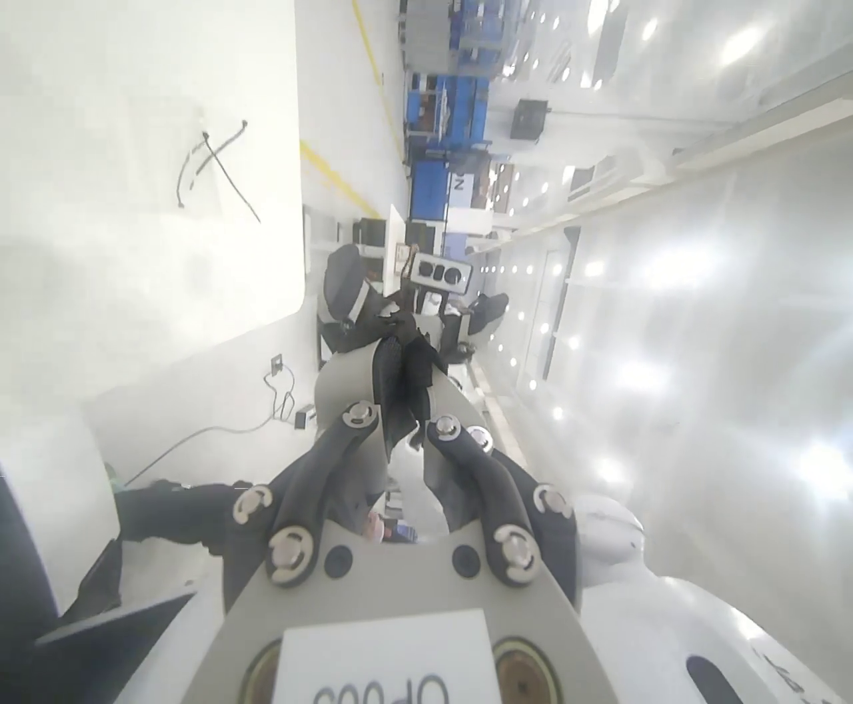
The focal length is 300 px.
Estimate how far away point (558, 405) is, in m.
5.527
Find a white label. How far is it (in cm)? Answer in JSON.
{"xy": [436, 659], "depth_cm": 4.5}
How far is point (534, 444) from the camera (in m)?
5.589
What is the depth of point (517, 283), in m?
6.851
